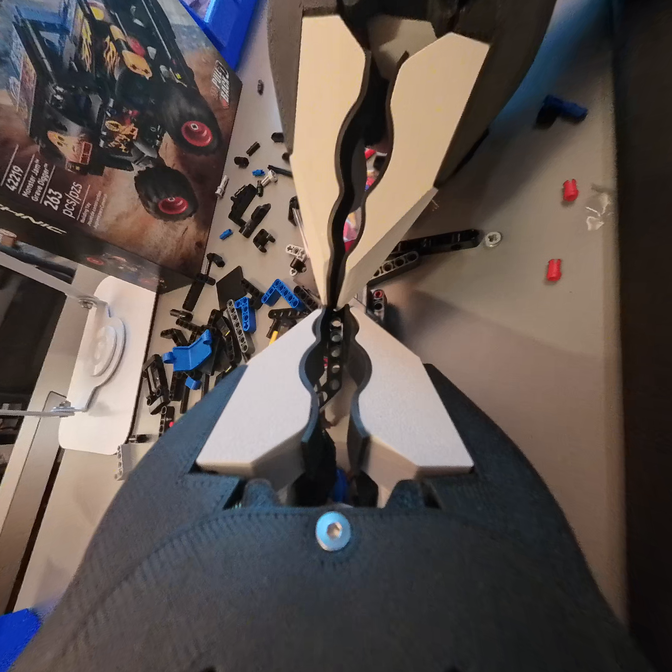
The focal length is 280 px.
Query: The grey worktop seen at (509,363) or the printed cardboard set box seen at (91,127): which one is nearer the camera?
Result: That would be the grey worktop.
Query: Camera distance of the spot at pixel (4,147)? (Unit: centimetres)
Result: About 18 centimeters from the camera.
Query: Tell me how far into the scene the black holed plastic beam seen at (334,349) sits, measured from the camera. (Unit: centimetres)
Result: I'd say 14 centimeters.
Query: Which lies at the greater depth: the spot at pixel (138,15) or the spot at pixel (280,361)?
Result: Farther: the spot at pixel (138,15)
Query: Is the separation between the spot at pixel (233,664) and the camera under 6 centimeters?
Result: Yes.
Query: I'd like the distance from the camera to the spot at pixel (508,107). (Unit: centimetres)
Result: It's 17 centimeters away.
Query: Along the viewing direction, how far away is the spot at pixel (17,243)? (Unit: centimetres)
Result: 123 centimeters or so.
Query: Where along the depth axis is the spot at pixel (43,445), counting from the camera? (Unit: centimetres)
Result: Somewhere near 38 centimeters.
